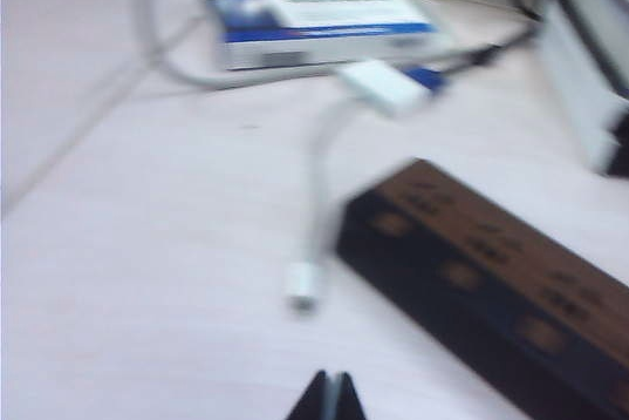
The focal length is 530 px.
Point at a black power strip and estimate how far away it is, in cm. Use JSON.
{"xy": [552, 334], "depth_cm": 22.3}
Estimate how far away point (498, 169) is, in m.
0.365
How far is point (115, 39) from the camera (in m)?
0.415
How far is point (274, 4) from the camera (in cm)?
45.9
